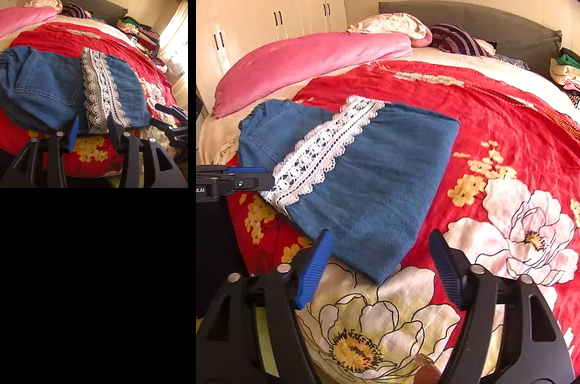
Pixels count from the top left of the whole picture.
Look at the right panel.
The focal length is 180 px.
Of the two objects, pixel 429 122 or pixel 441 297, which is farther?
pixel 429 122

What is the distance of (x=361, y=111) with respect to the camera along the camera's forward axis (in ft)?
0.769

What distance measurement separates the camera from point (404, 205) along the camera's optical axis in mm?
159

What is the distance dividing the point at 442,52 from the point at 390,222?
1375 millimetres

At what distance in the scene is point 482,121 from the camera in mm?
268

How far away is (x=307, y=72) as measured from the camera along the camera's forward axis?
1.879 ft

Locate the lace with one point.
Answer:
[320,154]

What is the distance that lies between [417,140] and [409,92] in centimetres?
19.2

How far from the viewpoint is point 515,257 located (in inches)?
4.92

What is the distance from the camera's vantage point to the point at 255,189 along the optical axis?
0.148m

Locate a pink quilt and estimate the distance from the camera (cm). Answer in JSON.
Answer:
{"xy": [308, 61], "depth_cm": 55.3}

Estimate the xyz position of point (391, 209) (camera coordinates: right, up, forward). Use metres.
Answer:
(0.003, -0.015, 0.157)

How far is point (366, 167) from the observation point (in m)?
0.188

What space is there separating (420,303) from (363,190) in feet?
0.367

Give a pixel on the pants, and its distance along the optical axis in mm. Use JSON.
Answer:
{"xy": [379, 183], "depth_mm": 175}

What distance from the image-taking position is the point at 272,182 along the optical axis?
0.164 m

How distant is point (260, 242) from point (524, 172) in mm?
330

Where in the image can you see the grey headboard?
(482, 18)

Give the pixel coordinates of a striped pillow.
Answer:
(455, 38)

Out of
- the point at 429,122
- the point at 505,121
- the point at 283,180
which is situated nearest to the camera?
the point at 283,180

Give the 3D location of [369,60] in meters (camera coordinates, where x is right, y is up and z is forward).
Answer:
(-0.081, 0.622, 0.700)

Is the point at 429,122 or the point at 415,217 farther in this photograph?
the point at 429,122
